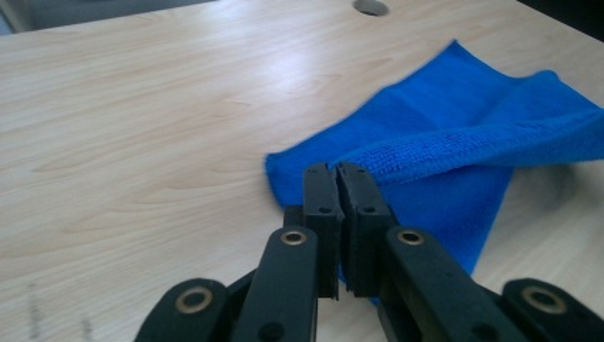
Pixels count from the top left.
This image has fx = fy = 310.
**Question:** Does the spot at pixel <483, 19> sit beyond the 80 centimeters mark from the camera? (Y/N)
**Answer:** N

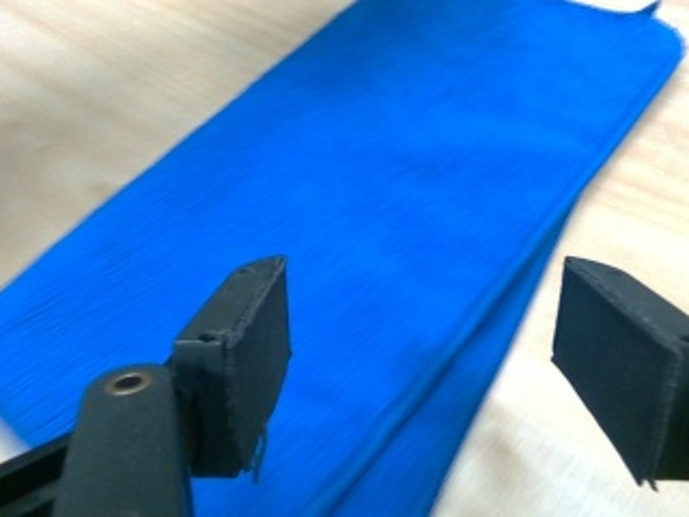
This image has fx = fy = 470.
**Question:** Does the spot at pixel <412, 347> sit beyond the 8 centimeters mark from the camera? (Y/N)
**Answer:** Y

